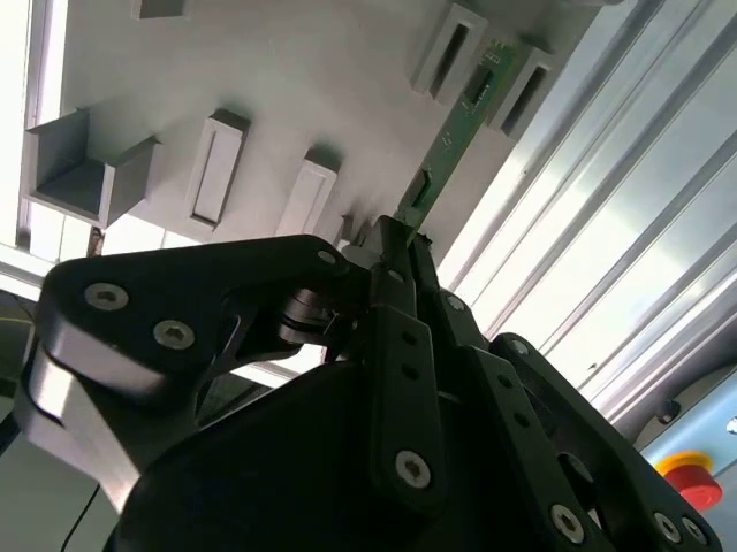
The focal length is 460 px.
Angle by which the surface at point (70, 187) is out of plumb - 6 deg
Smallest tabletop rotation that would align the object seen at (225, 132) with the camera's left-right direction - 66 deg
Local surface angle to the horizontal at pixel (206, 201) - 4 deg
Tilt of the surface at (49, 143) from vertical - 4 deg
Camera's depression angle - 58 deg
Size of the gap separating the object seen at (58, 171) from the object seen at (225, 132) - 20 mm
